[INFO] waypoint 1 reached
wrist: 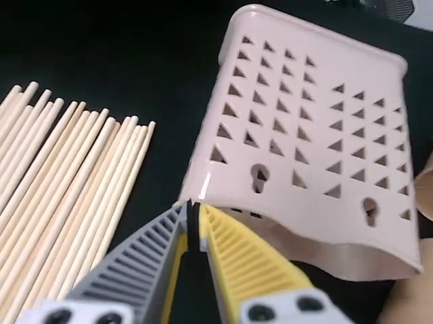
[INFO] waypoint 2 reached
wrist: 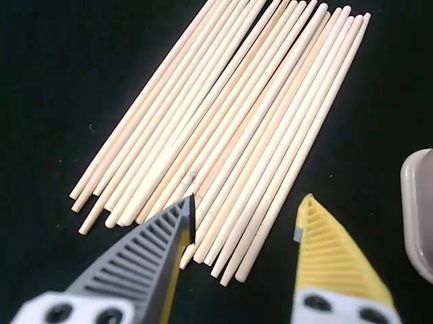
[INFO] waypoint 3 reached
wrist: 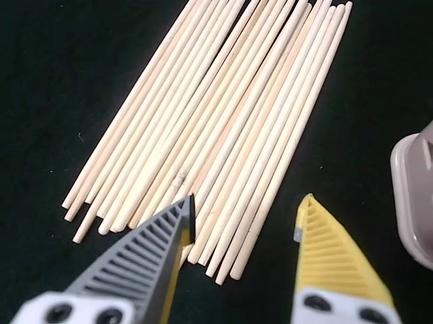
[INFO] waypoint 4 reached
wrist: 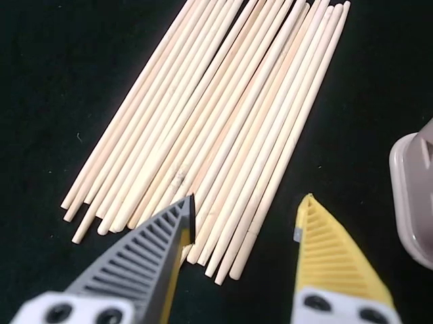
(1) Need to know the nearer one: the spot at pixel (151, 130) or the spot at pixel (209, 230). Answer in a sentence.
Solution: Of the spot at pixel (151, 130) and the spot at pixel (209, 230), the lower depth value goes to the spot at pixel (209, 230).
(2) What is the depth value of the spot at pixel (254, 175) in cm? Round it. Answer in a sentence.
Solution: The spot at pixel (254, 175) appears at a camera distance of 17 centimetres.
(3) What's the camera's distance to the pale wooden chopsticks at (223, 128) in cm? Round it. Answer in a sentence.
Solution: The pale wooden chopsticks at (223, 128) have a depth from the camera of 18 centimetres.
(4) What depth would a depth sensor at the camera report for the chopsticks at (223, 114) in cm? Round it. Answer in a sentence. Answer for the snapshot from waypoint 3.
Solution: From where the picture was taken, the chopsticks at (223, 114) are about 18 centimetres away.
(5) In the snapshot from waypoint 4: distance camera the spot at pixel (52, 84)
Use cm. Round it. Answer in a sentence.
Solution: In camera coordinates, the spot at pixel (52, 84) has a depth of 21 centimetres.
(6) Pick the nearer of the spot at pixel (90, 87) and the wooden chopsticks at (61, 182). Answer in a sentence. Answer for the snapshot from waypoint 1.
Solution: Comparing how far the spot at pixel (90, 87) and the wooden chopsticks at (61, 182) are from the camera, the nearer is the wooden chopsticks at (61, 182).
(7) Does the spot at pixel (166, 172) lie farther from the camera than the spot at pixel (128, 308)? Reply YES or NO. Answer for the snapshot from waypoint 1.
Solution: YES
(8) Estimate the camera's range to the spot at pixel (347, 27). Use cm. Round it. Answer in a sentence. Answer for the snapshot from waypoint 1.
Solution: The estimated depth of the spot at pixel (347, 27) from the camera is 35 centimetres.
